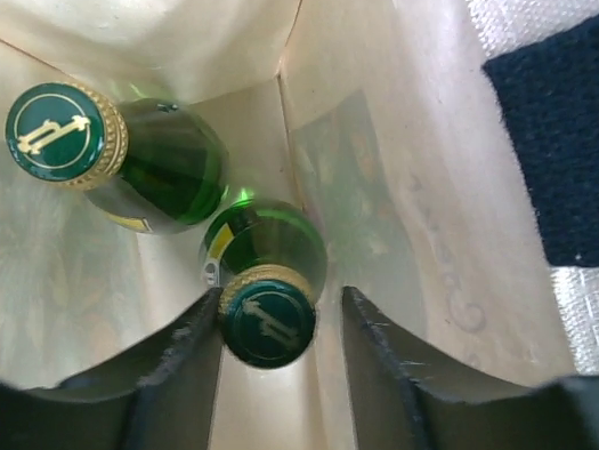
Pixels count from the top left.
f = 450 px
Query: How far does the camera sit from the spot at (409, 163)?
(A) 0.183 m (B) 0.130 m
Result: B
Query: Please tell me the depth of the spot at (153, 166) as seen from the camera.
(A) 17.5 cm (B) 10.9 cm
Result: A
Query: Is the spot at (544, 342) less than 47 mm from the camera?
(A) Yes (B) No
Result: B
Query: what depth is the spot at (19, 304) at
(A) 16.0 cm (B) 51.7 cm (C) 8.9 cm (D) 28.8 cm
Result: A
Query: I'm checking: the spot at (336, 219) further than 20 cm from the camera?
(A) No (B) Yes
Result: B
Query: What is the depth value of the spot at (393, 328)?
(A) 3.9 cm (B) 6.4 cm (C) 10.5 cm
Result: C
